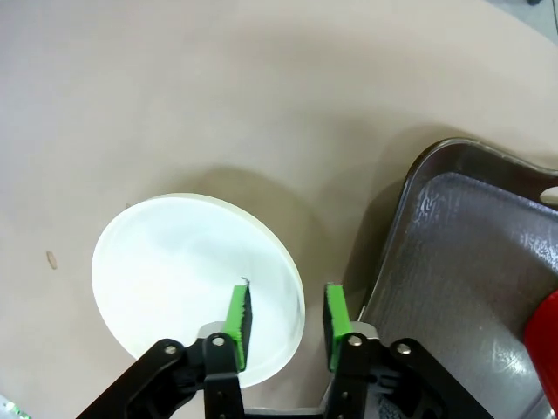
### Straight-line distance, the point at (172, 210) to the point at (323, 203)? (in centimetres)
It comes to 8.3 cm.

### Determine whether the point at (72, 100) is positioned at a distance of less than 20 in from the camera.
yes

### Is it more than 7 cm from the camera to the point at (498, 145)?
yes

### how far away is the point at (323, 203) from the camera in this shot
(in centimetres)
Roughly 17.6 cm from the viewpoint.

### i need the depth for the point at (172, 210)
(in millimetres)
Maybe 136 mm.

